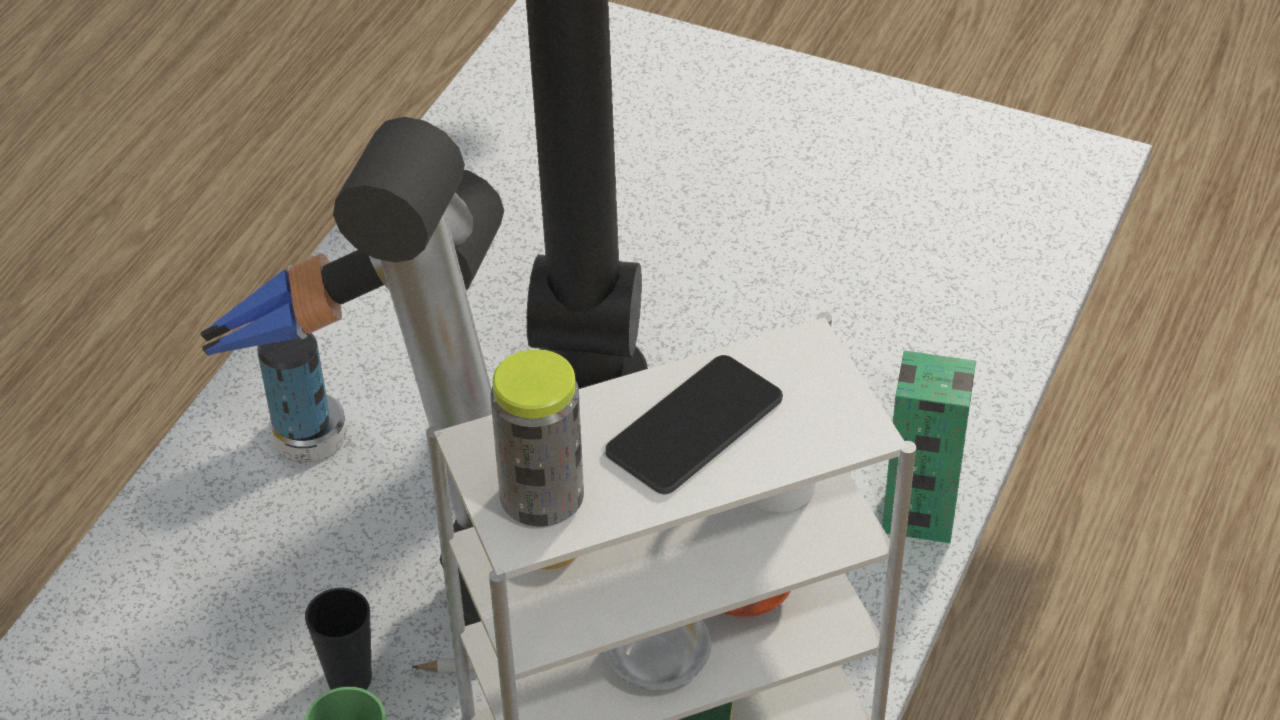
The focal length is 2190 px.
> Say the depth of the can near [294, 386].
2.41 m
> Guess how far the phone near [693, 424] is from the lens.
1.92 m
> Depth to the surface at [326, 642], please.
2.19 m
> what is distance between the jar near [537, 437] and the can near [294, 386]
0.70 m
